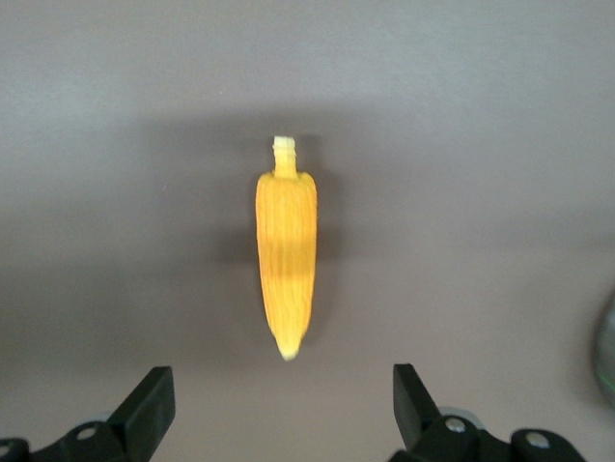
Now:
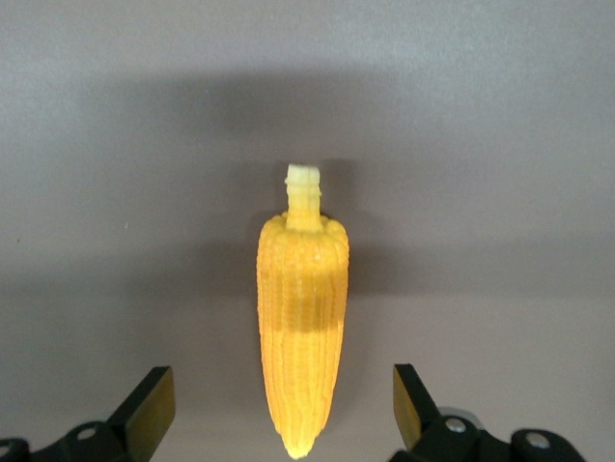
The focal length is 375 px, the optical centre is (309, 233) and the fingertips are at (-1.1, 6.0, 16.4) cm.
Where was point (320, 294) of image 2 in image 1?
[297, 219]
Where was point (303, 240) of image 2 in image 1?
[285, 184]
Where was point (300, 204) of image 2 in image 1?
[283, 161]
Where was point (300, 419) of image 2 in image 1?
[288, 317]
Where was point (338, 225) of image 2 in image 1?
[308, 176]
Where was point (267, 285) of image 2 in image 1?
[262, 215]
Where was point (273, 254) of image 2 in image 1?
[266, 194]
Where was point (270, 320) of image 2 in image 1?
[265, 239]
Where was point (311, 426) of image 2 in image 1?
[296, 323]
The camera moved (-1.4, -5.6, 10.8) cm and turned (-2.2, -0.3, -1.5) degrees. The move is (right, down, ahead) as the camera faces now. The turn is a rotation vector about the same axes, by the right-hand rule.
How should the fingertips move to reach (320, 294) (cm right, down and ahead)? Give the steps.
In image 1: (297, 219)
Lens distortion: small
Without the rotation = (297, 219) rotated by (2.2, 0.3, 1.5) degrees = (300, 204)
Parallax in y = 204 - 294 = -90 px
Pixels from centre = 204 - 233 = -29 px
Depth = (focal length · move down - pixels from centre · move ahead) / parallax = (375 · (-5.6) - (-29) · 10.8) / (-90) = (-2100 - (-313.2)) / (-90) = -1786.8 / (-90) = 19.9 cm
Right of the camera = (x - centre x) · depth / focal length = (320 - 309) · 19.9 / 375 = 0.6 cm
Down from the camera = (y - centre y) · depth / focal length = (294 - 233) · 19.9 / 375 = 3.2 cm
Offset = (right, down, depth) - fingertips = (0.6, 3.2, 19.9) - (-1.1, 6.0, 16.4) = (1.7, -2.8, 3.5) cm
Would closing now pinch that exact spot? no
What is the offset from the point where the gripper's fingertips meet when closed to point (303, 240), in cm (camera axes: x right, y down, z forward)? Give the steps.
In image 1: (285, 184)
Lens distortion: small
Without the rotation = (285, 184) rotated by (2.2, 0.3, 1.5) degrees = (288, 169)
Parallax in y = 169 - 240 = -71 px
Pixels from centre = 169 - 233 = -64 px
Depth = (focal length · move down - pixels from centre · move ahead) / parallax = (375 · (-5.6) - (-64) · 10.8) / (-71) = (-2100 - (-691.2)) / (-71) = -1408.8 / (-71) = 19.8 cm
Right of the camera = (x - centre x) · depth / focal length = (303 - 309) · 19.8 / 375 = -0.3 cm
Down from the camera = (y - centre y) · depth / focal length = (240 - 233) · 19.8 / 375 = 0.4 cm
Offset = (right, down, depth) - fingertips = (-0.3, 0.4, 19.8) - (-1.1, 6.0, 16.4) = (0.8, -5.6, 3.4) cm
Would closing now pinch that exact spot? no
